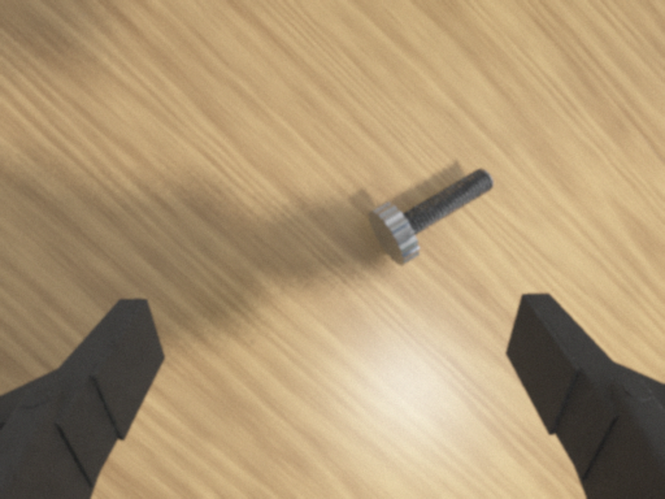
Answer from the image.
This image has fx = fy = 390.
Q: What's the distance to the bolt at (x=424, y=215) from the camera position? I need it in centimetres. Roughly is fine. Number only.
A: 17
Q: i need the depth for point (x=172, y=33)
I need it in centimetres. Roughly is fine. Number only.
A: 18
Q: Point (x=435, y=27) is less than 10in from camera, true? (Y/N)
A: Y.
